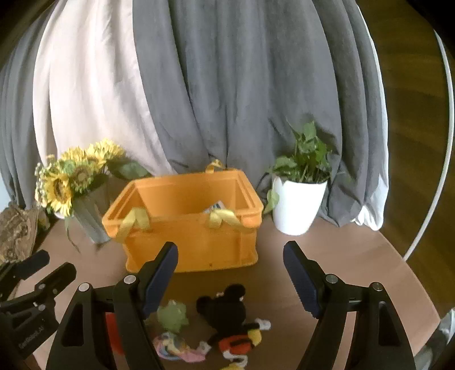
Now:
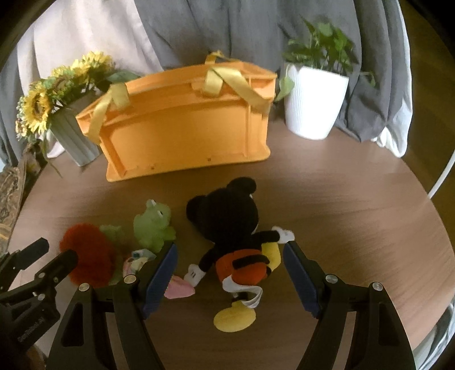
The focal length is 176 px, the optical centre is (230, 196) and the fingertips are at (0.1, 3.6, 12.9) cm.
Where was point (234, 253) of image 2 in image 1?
[230, 337]
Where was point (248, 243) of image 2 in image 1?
[239, 330]
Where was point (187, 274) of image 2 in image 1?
[199, 347]
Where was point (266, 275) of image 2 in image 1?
[251, 349]
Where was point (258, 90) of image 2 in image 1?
[248, 220]
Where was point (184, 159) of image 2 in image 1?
[191, 264]
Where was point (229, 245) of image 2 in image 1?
[226, 331]
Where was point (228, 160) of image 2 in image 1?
[225, 266]
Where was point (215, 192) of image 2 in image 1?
[217, 298]
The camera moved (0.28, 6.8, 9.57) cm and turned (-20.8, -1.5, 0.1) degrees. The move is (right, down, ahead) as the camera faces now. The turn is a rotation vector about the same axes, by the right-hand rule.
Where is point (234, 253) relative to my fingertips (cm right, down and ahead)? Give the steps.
Match in image 1: (230, 337)
Lens distortion: too large to triangulate
Depth ≈ 13.8 cm
Right of the camera ≈ 0.4 cm
Down from the camera ≈ 4.7 cm
Offset = (right, down, depth) - fingertips = (0.4, 4.7, 13.8) - (0.1, 3.6, 12.9) = (0.3, 1.1, 0.9) cm
Would the fingertips close on that exact spot? maybe
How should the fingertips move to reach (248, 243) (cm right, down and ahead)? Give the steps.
Match in image 1: (239, 330)
Lens distortion: too large to triangulate
Depth ≈ 15.0 cm
Right of the camera = (x - centre x) · depth / focal length = (248 - 230) · 15.0 / 176 = 1.5 cm
Down from the camera = (y - centre y) · depth / focal length = (243 - 196) · 15.0 / 176 = 4.0 cm
Offset = (right, down, depth) - fingertips = (1.5, 4.0, 15.0) - (0.1, 3.6, 12.9) = (1.4, 0.4, 2.1) cm
Would the fingertips close on that exact spot? no
